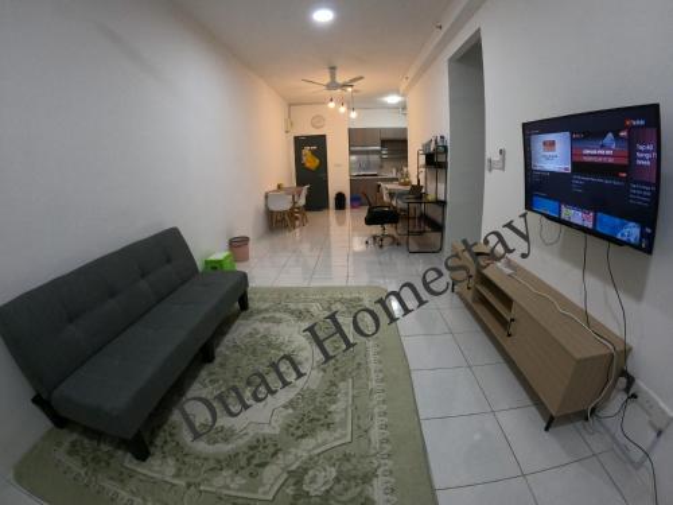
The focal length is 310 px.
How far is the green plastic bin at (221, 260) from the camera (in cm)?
353.4
